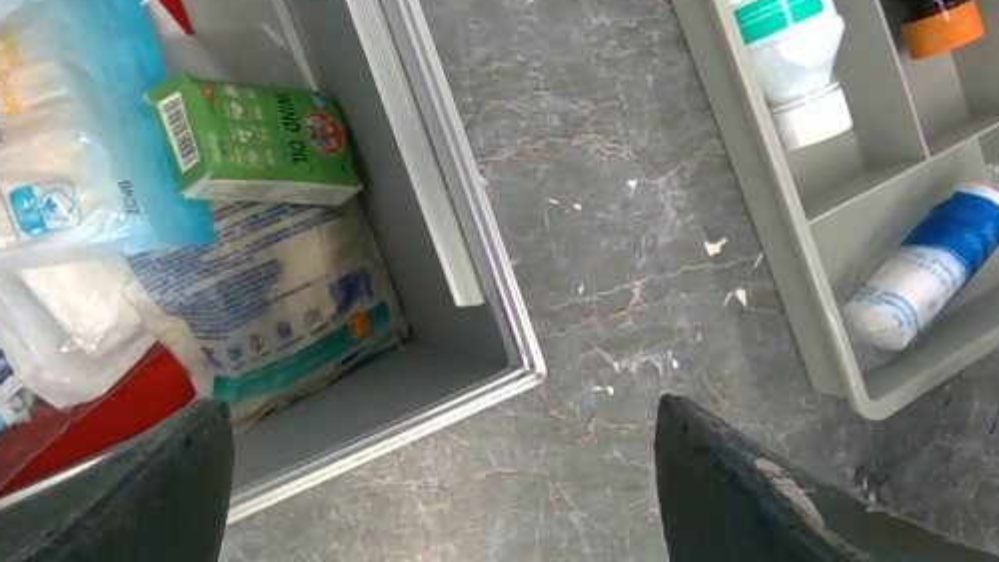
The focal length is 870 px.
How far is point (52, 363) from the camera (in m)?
0.260
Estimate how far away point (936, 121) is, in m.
0.393
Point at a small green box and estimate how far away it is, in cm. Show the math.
Pixel: (258, 137)
Opposite edges: (169, 137), (348, 144)
Size in the image = sqrt((348 - 169)**2 + (144 - 137)**2) = 179 px
Physical size ~ 5.7 cm
Depth = focal length * physical size / size in the image = 870 * 5.7 / 179 = 27.7 cm
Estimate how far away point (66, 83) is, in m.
0.249
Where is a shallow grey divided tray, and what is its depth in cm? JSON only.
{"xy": [952, 111], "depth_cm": 39.6}
